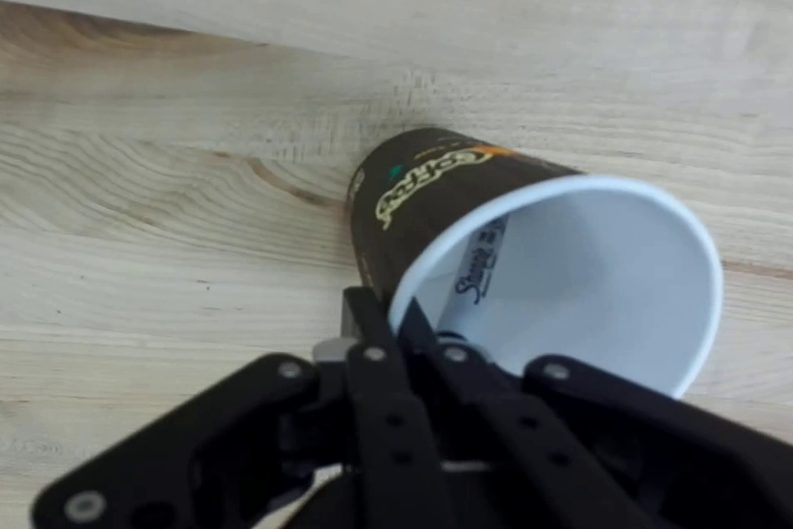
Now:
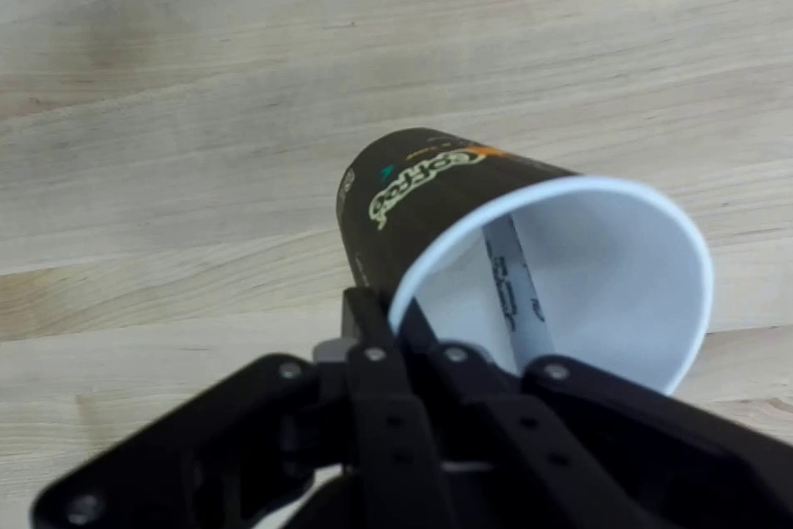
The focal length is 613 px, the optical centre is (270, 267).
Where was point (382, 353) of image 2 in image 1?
on the gripper
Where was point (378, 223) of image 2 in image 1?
moved
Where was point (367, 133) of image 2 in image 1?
out of view
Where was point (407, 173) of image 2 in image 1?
moved
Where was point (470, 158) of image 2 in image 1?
moved
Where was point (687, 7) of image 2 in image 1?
out of view
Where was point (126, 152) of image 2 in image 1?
out of view
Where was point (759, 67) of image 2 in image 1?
out of view
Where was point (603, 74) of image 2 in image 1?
out of view
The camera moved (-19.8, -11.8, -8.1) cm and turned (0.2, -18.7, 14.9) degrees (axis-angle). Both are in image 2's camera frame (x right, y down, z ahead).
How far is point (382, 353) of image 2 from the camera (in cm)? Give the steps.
Same point in image 1: it moves with the camera, so can't triangulate
Estimated depth: about 12.9 cm
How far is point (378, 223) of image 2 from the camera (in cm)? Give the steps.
Same point in image 1: it moved, so can't triangulate
Estimated depth: about 18.1 cm
